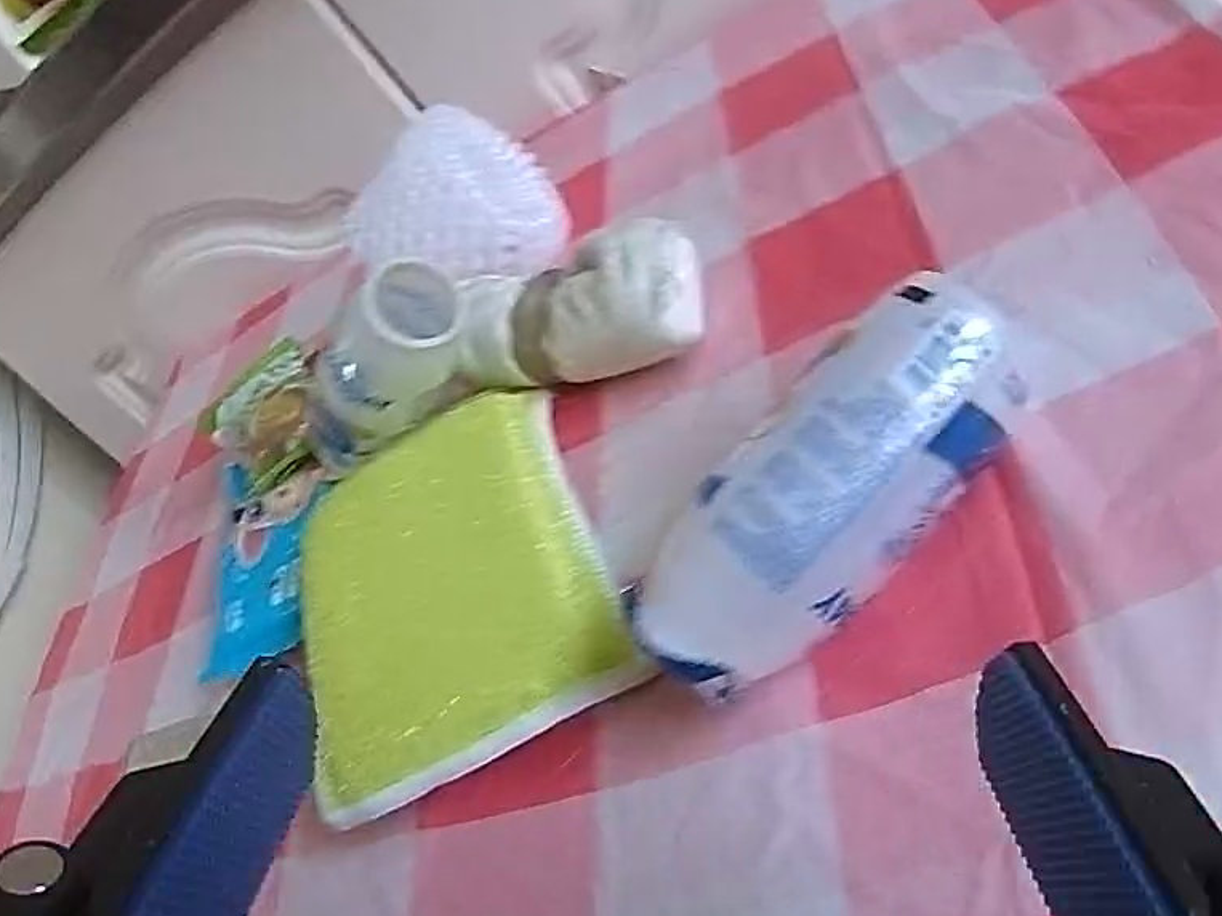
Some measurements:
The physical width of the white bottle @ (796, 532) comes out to 37 millimeters.
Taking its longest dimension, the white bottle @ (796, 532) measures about 94 millimeters.
